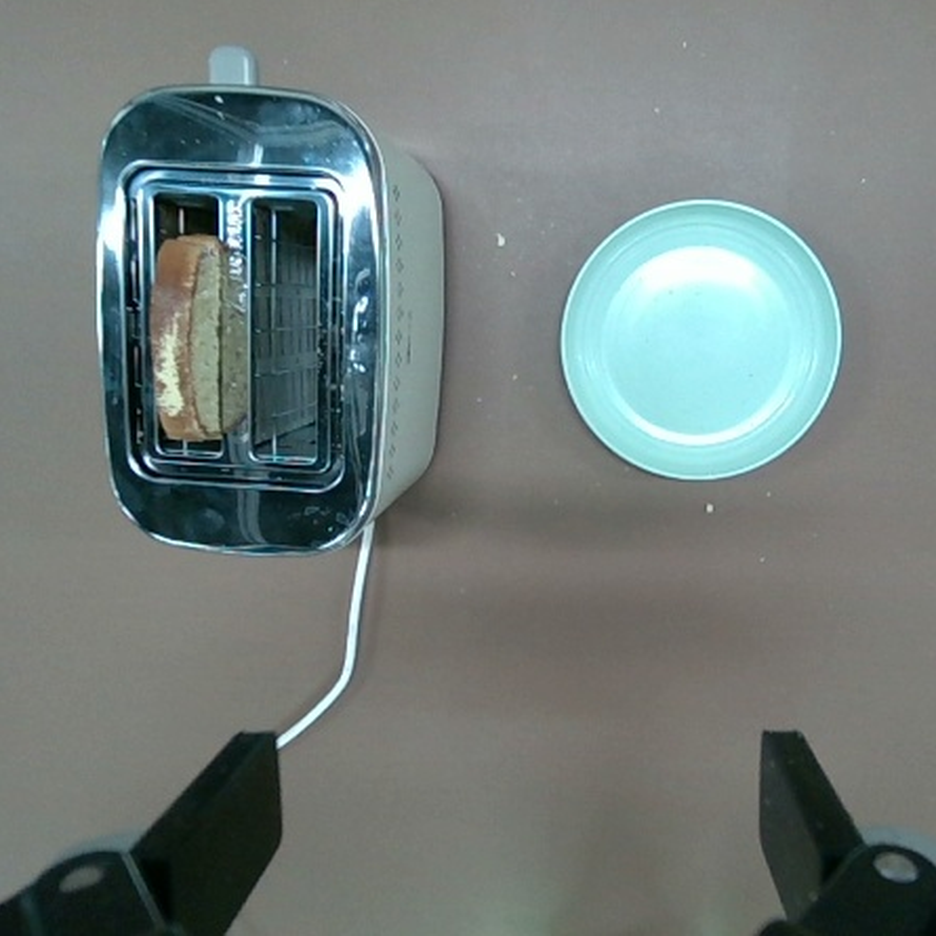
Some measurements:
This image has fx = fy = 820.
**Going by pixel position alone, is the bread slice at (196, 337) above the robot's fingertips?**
yes

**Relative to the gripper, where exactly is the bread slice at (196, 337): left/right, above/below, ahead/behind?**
left: 17.4 centimeters, up: 9.2 centimeters and forward: 23.8 centimeters

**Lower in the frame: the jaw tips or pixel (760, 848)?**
pixel (760, 848)

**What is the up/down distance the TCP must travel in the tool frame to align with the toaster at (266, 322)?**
up: 10.1 centimeters

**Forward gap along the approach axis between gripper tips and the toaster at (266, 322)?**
28.9 centimeters

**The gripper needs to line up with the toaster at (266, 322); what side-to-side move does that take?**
left: 15.9 centimeters

